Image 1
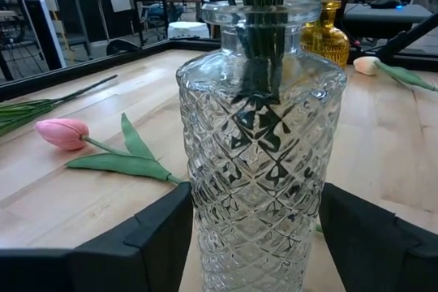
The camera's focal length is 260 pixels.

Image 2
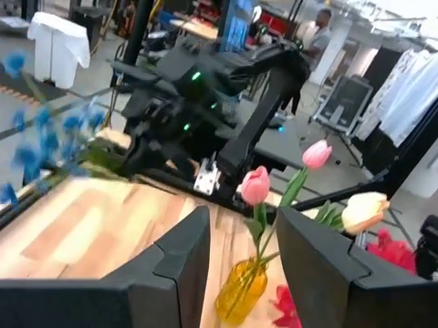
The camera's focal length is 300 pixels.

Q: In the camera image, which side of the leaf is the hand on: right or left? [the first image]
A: right
